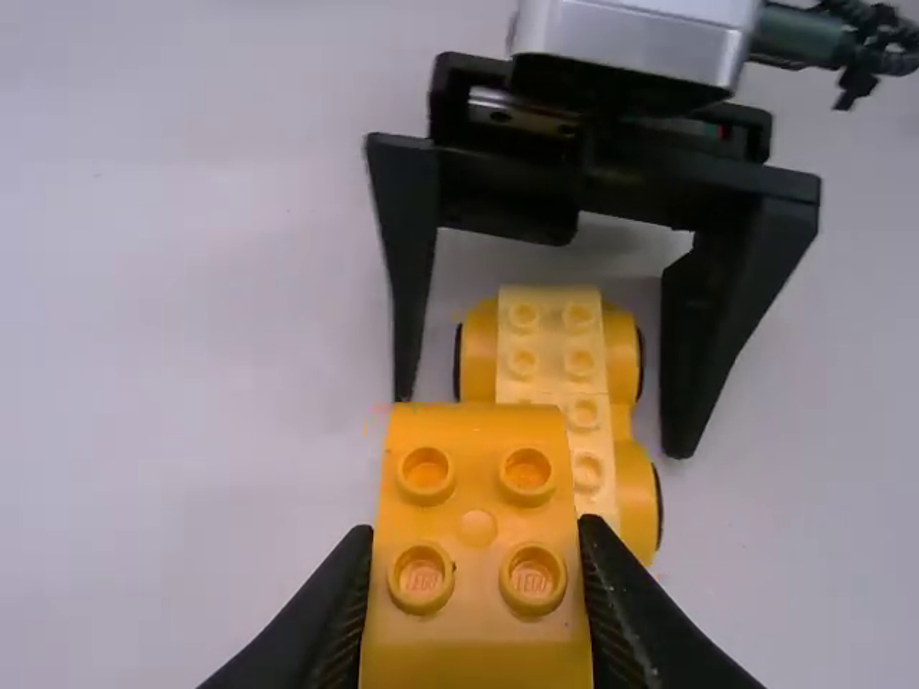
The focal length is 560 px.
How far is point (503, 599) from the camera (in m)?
0.081
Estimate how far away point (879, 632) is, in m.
0.156
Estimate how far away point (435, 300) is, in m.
0.224
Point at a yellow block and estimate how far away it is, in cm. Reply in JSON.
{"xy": [477, 594], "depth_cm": 8.1}
